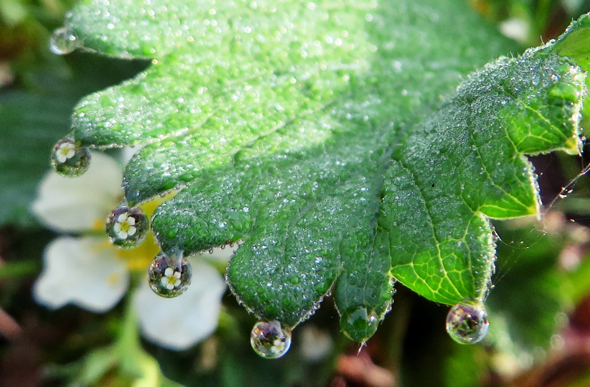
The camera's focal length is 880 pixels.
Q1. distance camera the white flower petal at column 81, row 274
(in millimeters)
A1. 62

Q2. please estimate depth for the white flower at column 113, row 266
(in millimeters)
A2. 63

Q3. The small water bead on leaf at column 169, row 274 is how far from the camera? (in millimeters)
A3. 45

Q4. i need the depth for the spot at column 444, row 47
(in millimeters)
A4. 60

